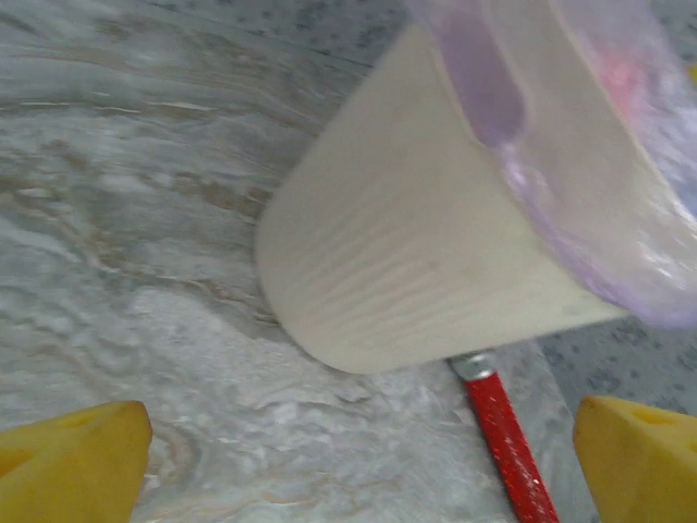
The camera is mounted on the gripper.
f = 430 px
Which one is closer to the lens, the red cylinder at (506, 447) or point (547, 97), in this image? Point (547, 97).
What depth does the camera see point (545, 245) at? 20.3 cm.
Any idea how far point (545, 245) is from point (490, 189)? 3.7 cm.
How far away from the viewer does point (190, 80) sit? 43.1 cm.
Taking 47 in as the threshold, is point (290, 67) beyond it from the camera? No.
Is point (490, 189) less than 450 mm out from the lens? Yes.
